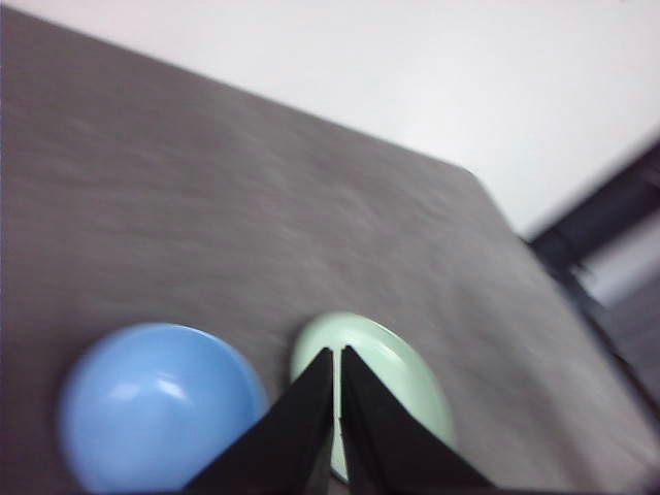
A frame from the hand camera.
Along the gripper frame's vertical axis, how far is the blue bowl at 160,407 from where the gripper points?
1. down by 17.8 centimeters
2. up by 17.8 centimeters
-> 1
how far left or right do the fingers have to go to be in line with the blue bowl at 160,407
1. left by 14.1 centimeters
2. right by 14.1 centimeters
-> 1
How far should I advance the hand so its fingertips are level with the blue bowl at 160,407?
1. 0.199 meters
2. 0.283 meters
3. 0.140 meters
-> 1
